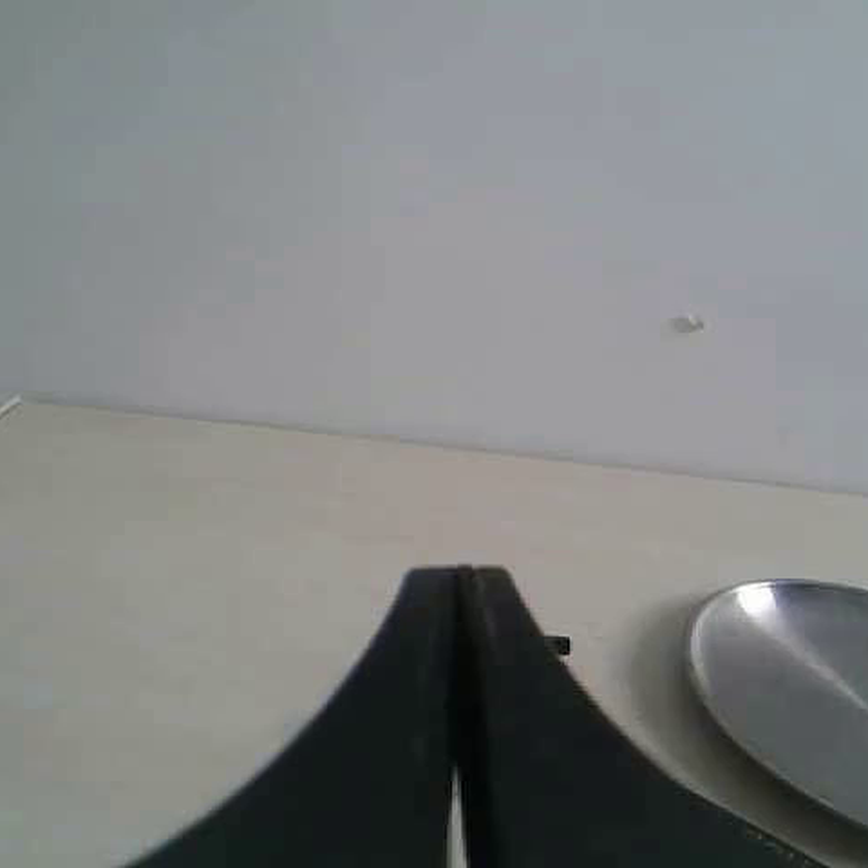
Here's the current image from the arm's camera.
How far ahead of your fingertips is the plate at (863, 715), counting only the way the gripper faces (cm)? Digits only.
27.2
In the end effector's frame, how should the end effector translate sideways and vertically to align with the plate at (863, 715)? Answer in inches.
right: 8.2, down: 9.6
